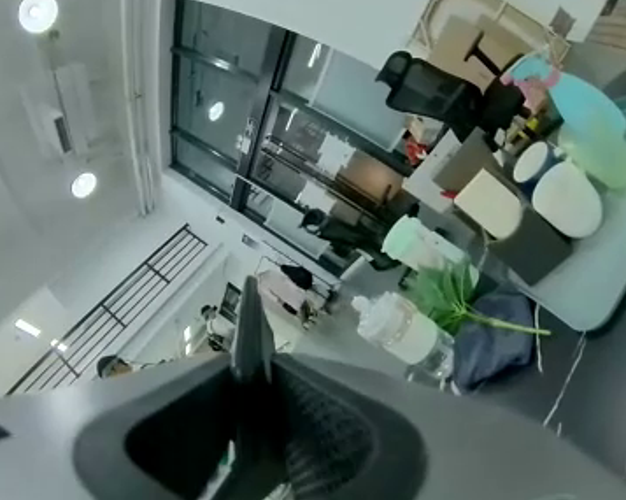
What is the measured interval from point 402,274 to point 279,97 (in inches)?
107.57

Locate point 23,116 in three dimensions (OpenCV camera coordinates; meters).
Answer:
(-3.934, -1.827, 2.033)

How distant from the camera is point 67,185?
3296 millimetres

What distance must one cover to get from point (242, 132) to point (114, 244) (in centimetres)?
362.8

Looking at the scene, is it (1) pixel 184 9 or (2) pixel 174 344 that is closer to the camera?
(1) pixel 184 9

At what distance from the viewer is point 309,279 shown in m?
4.964

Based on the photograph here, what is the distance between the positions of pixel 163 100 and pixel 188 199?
6.544ft

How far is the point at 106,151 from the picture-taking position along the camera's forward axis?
12.272 feet

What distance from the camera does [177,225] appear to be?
5339 millimetres

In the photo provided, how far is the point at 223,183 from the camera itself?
188.03 inches

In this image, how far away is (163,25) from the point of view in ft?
8.815

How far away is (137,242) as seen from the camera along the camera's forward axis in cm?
480.4

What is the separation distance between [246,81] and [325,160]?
5.358 feet

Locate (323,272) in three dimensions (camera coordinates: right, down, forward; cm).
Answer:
(20.8, 44.0, 518.7)

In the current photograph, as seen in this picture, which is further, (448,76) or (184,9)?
(184,9)

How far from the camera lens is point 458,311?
17.62 inches

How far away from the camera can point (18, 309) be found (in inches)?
119.18

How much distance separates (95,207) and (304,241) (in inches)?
170.07

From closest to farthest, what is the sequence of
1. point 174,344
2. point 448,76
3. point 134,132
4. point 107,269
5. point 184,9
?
1. point 448,76
2. point 184,9
3. point 134,132
4. point 107,269
5. point 174,344

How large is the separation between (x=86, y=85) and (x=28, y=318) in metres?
4.367

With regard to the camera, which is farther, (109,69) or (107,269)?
(107,269)

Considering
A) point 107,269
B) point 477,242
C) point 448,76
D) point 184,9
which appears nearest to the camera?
point 477,242

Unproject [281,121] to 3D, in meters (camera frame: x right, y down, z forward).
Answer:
(-0.406, -1.853, 3.565)
